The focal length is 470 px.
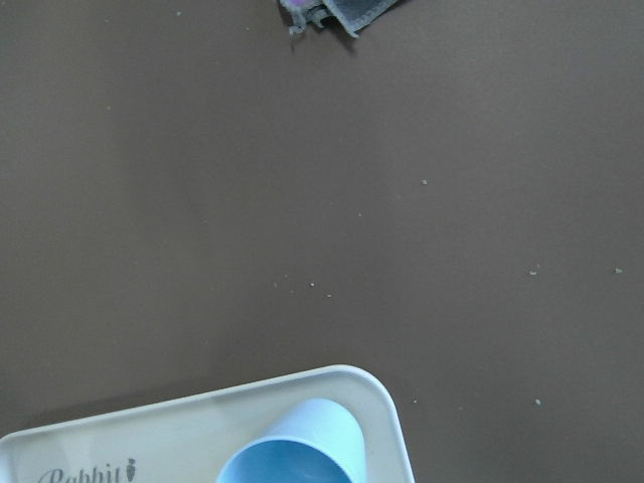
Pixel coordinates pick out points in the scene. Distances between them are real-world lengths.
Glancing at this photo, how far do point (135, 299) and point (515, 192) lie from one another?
0.261 metres

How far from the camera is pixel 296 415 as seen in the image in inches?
10.72

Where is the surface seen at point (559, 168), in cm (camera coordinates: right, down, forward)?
(13.9, -4.2, 27.3)

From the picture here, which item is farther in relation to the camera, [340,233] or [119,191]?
[119,191]

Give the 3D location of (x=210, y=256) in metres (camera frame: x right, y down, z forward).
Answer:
(-0.076, 0.011, 0.316)

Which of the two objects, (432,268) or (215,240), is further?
(215,240)

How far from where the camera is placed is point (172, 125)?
1.046ft

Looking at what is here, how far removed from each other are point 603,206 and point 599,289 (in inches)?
1.89

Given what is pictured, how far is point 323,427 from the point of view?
0.253 metres

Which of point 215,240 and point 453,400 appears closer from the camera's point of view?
point 453,400

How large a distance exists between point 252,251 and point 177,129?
0.098m

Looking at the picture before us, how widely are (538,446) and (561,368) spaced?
4.9 centimetres

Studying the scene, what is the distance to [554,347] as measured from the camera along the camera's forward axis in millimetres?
276

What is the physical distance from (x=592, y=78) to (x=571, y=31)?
0.030 m

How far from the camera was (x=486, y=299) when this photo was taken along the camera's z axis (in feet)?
0.928

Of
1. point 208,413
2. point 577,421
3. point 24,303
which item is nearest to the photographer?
point 577,421

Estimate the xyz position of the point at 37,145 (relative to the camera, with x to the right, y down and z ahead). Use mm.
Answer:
(-208, -69, 339)

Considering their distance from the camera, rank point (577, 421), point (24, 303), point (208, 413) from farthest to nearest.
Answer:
point (24, 303)
point (208, 413)
point (577, 421)

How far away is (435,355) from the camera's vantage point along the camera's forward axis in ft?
0.949

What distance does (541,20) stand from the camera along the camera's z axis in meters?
0.273

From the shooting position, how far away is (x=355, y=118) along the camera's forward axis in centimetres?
29.5

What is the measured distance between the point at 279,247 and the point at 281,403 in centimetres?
10.3

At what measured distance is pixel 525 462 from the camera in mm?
281
